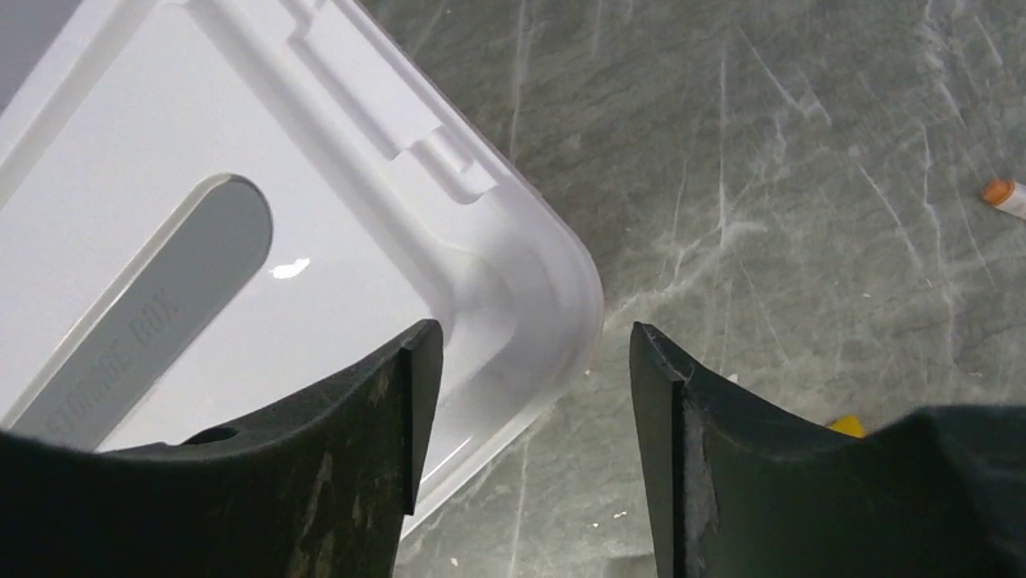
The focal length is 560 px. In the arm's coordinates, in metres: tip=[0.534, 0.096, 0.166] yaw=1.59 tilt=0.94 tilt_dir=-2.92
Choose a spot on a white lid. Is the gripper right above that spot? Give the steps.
White lid: at (218, 71)
Going straight down, the gripper lands at: (539, 334)
Error right in the picture ≈ -0.101 m
Error up in the picture ≈ 0.080 m
Picture right, in the arm's axes = (cos(yaw), sin(yaw)) = (cos(1.59), sin(1.59)) = (-0.019, 1.000)
Picture up, in the arm's axes = (-sin(yaw), cos(yaw)) = (-1.000, -0.019)
Move = error right × picture right + error up × picture up = -0.101 × (-0.019, 1.000) + 0.080 × (-1.000, -0.019) = (-0.078, -0.103) m
New position = tip + move = (0.534, 0.096) + (-0.078, -0.103) = (0.456, -0.007) m
Distance to move = √((-0.078)² + (-0.103)²) = 0.129 m
Lined up (within 0.02 m)? 0.129 ≥ 0.02, so no
